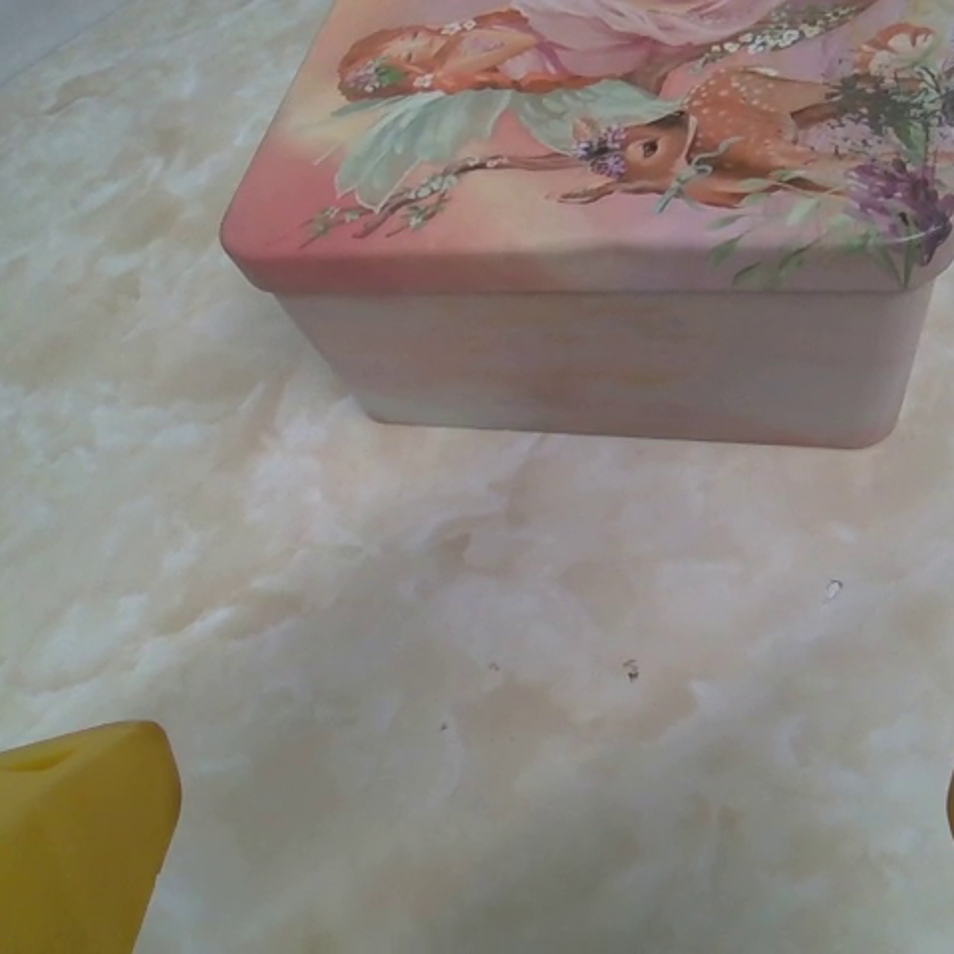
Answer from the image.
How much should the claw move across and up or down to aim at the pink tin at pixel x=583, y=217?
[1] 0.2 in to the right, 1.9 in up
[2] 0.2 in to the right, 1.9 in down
1

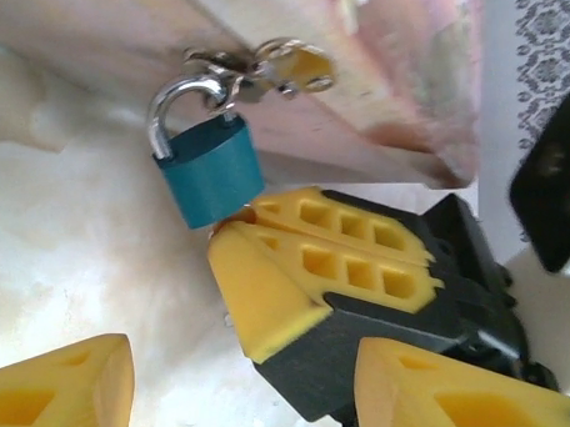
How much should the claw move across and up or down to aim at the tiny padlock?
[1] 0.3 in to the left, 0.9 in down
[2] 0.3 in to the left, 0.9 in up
2

